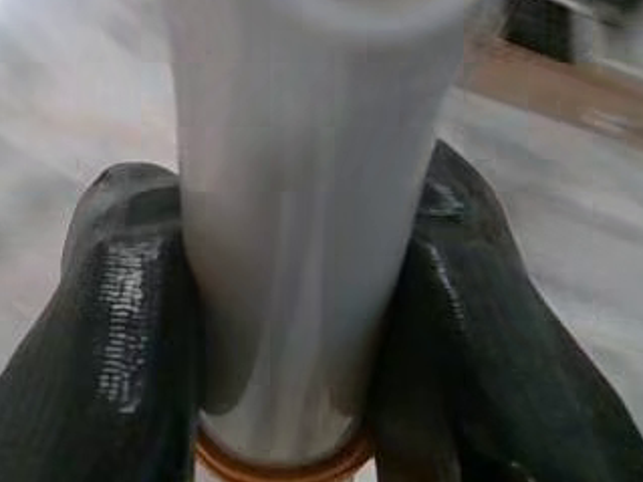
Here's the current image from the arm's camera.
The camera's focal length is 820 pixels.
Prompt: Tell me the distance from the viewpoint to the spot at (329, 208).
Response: 0.066 meters.

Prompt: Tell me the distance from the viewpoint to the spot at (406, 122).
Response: 0.064 meters.

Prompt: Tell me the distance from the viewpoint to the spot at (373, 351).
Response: 0.083 meters.

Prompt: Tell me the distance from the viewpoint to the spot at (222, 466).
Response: 0.094 meters.

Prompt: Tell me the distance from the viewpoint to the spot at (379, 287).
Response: 0.075 meters.

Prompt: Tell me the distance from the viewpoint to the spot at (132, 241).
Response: 0.073 meters.

